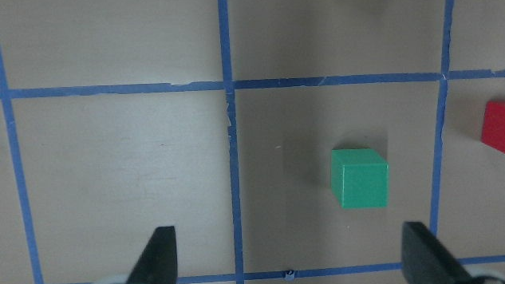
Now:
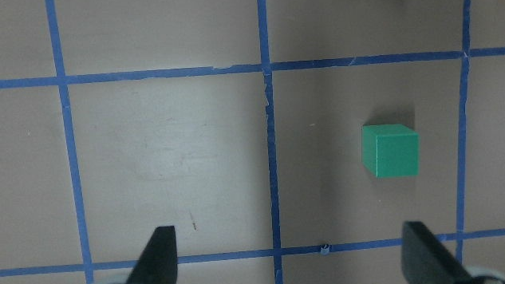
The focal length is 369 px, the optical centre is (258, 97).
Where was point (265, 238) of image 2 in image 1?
[227, 262]
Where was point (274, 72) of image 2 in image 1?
[236, 91]
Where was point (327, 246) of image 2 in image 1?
[292, 272]
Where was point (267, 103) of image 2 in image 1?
[229, 123]
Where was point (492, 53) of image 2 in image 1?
[473, 76]
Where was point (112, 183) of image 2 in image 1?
[62, 203]
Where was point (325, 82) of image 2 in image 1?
[293, 103]
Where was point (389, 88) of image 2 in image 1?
[361, 111]
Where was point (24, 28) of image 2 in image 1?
out of view
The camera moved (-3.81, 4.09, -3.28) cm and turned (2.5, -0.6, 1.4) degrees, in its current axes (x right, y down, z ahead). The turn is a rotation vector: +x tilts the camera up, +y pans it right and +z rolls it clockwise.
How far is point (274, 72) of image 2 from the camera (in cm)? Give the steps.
Same point in image 1: (236, 91)
Lens distortion: small
Corrected for the turn = (236, 91) rotated by (-2.5, 0.6, -1.4) degrees = (240, 108)
Parallax in y = 108 - 72 = 36 px
Pixels from centre = 108 - 97 = 11 px
Depth = (focal length × move down - pixels from centre × move ahead) / parallax = (369 × 4.09 - 11 × (-3.28)) / 36 = (1509.21 - (-36.08)) / 36 = 1545.29 / 36 = 42.9 cm
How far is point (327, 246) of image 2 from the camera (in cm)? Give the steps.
Same point in image 1: (292, 272)
Lens distortion: small
Corrected for the turn = (292, 272) rotated by (-2.5, 0.6, -1.4) degrees = (301, 291)
Parallax in y = 291 - 246 = 45 px
Pixels from centre = 291 - 97 = 194 px
Depth = (focal length × move down - pixels from centre × move ahead) / parallax = (369 × 4.09 - 194 × (-3.28)) / 45 = (1509.21 - (-636.32)) / 45 = 2145.53 / 45 = 47.7 cm
